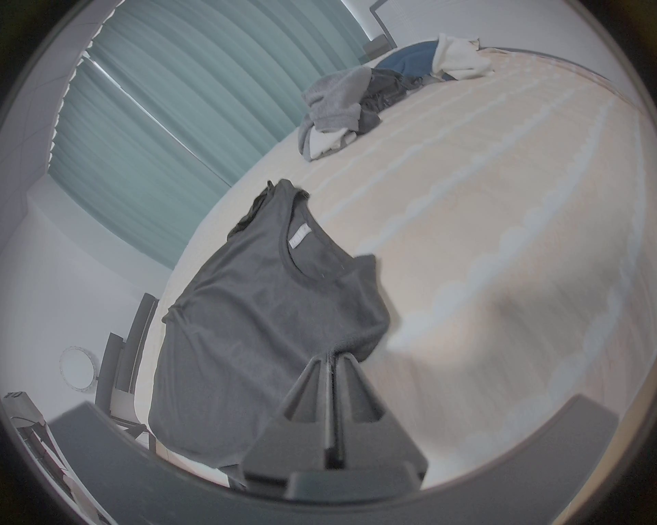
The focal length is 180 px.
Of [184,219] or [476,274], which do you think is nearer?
[476,274]

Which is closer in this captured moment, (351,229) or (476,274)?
(476,274)

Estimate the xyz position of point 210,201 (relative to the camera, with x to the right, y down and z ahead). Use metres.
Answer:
(-1.146, -0.592, 1.494)

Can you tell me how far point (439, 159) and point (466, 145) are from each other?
0.038 metres

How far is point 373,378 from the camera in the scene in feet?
0.319

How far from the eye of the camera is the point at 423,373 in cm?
8.2

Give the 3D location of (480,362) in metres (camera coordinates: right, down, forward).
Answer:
(0.080, 0.052, 0.067)

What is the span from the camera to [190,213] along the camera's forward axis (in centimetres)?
153.1

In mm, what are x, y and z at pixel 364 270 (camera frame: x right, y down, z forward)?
(28, 6, 131)

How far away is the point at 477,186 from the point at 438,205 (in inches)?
1.58

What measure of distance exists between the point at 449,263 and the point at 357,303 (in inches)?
2.70

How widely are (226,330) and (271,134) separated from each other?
153.8 cm

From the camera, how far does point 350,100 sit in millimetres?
262

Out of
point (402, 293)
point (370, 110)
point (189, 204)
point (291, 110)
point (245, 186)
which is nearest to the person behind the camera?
point (402, 293)

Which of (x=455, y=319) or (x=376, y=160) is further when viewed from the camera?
(x=376, y=160)

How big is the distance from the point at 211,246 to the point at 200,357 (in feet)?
1.263

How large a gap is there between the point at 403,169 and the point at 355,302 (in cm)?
16.1

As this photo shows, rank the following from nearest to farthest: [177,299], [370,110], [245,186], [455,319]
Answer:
[455,319] < [370,110] < [177,299] < [245,186]

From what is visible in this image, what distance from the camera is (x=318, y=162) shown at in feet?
1.103

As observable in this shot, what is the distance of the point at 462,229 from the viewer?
0.358 ft

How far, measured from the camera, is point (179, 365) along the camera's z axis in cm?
23.7

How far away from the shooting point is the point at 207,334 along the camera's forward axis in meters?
0.227

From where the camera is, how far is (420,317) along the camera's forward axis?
0.100m
